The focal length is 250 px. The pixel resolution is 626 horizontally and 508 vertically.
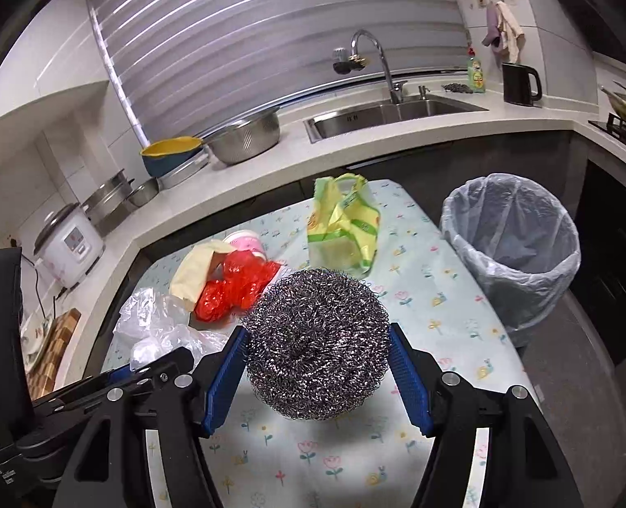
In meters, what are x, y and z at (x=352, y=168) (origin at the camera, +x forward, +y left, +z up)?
(0.553, -0.089, 0.196)

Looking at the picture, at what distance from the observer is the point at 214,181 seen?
671 mm

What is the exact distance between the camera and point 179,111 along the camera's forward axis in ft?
2.978

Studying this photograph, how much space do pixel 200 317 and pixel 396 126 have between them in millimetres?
593

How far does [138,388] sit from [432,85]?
1317 mm

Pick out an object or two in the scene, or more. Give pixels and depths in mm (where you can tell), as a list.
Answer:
- lined trash bin [512,254]: 420 mm
- black kettle [520,84]
- steel wool scrubber [316,344]: 103 mm
- wooden board [50,348]
- yellow-green bag [343,225]: 298 mm
- pink cup [247,243]

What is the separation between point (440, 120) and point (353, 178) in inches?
15.46

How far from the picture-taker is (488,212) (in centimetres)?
40.9

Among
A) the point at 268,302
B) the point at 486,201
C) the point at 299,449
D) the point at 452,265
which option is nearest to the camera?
the point at 268,302

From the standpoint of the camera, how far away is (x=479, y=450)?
12.6 cm

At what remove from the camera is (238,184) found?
22.15 inches

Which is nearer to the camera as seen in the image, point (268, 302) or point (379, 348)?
point (379, 348)

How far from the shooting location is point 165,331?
154mm

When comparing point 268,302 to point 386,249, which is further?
point 386,249

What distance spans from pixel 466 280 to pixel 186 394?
29.4 cm

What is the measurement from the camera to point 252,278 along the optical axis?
302 millimetres

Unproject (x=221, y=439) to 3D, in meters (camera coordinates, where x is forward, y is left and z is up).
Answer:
(0.206, 0.101, -0.199)

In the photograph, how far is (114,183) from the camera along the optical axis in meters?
0.780
